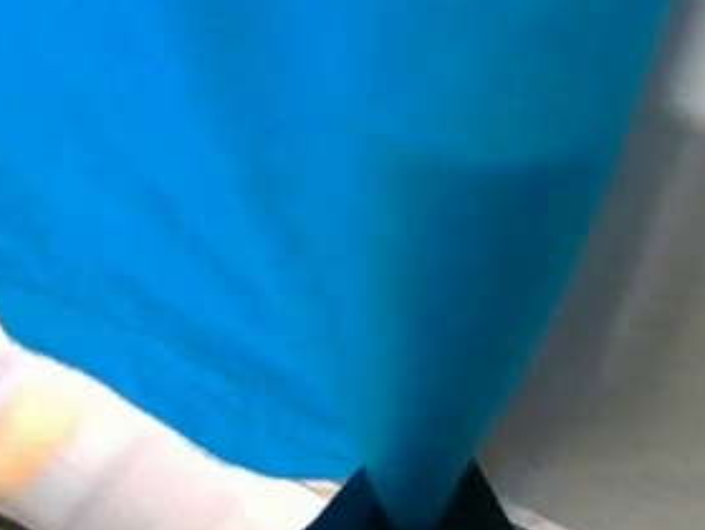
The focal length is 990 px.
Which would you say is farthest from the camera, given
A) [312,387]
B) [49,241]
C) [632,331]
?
[49,241]

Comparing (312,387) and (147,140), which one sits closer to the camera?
(147,140)

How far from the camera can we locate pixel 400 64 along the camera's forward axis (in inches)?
3.41

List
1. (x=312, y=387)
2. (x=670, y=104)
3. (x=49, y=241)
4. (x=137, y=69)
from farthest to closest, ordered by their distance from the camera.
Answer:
(x=49, y=241) → (x=312, y=387) → (x=137, y=69) → (x=670, y=104)

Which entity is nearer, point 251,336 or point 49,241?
point 251,336

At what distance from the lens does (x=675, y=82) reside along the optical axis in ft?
0.220

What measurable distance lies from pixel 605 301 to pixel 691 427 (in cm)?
1.9

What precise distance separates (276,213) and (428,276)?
2.1cm

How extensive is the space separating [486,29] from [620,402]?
0.151 ft

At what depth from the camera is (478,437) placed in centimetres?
12.0

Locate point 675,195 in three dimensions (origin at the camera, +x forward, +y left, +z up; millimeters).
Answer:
(75, -25, 5)

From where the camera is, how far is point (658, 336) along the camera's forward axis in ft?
0.298

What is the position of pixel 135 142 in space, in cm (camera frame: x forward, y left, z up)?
(12.6, 2.6, 1.5)

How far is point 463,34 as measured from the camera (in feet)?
0.262

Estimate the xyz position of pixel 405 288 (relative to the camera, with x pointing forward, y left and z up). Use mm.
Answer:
(106, -6, -3)

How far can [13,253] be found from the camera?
18.3 centimetres

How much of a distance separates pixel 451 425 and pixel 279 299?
0.028 m

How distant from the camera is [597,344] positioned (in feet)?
0.321

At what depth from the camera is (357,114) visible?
0.311ft

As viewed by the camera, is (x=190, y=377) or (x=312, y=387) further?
(x=190, y=377)

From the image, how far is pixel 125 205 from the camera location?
14.0 cm

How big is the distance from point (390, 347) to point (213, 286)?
0.035 m

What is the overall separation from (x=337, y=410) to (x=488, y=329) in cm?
4.2
